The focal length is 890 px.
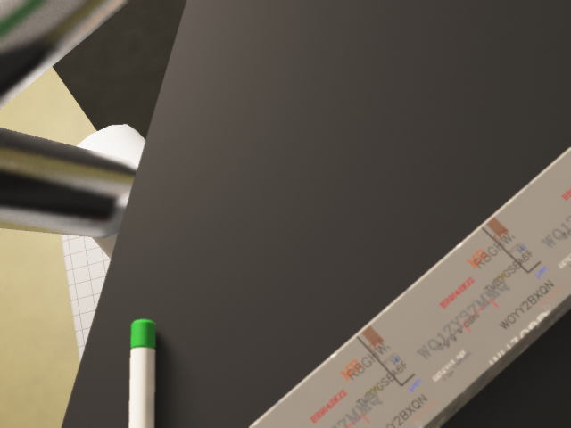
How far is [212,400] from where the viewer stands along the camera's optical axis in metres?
0.33

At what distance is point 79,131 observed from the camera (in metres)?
1.82

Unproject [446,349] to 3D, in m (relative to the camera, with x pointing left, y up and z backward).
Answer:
(-0.051, -0.042, -0.281)

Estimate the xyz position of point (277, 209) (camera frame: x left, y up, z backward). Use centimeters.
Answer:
(0.3, 0.2, -35.3)

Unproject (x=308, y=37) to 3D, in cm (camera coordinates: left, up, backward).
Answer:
(-1.0, 7.5, -37.9)

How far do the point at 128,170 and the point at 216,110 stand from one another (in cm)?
33.9

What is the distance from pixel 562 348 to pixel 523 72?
0.11 metres

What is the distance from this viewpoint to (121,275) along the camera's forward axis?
1.148 ft

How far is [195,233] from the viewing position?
1.158ft

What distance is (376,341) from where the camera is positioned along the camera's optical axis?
0.28m

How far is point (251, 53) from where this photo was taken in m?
0.38

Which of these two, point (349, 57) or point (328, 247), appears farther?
point (349, 57)

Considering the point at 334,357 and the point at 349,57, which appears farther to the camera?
the point at 349,57

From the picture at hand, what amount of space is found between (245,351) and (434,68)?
0.456 feet

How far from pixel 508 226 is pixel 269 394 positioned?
0.11 metres

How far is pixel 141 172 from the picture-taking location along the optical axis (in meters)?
0.36

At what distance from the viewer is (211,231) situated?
0.35 metres

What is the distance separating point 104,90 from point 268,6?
2.958 ft

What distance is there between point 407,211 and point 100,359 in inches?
5.13

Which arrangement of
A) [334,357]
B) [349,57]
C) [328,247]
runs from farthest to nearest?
[349,57], [328,247], [334,357]

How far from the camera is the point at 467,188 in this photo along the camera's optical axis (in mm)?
347

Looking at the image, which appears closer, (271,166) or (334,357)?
(334,357)

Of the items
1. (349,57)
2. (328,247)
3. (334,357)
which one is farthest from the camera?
(349,57)
